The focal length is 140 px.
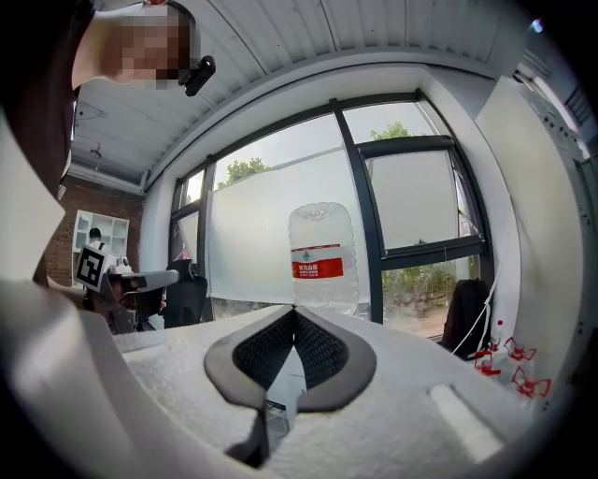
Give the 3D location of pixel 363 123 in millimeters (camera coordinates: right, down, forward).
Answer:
(582, -1002, 999)

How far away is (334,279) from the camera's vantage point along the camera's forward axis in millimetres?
402

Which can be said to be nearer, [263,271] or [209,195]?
[263,271]

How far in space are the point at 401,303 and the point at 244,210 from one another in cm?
148.6

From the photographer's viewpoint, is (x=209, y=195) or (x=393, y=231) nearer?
(x=393, y=231)

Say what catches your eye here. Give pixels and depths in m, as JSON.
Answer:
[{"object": "bottle", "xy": [322, 254], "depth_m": 0.411}]

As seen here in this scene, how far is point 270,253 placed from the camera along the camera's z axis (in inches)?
45.08

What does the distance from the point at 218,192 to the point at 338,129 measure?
1.420 meters

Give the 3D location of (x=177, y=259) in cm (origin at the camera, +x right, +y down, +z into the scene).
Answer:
(-177.9, 34.0, 170.9)

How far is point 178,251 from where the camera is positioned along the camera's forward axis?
1756mm

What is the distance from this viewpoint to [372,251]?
819mm

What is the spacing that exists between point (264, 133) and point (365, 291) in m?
1.751

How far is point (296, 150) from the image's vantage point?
1180 millimetres

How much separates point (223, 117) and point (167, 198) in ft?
4.908

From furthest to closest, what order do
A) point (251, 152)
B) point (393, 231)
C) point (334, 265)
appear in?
point (251, 152), point (393, 231), point (334, 265)

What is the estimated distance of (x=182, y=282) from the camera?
2.905 feet

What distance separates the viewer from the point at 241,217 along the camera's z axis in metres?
1.307

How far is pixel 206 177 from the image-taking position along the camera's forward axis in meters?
1.507
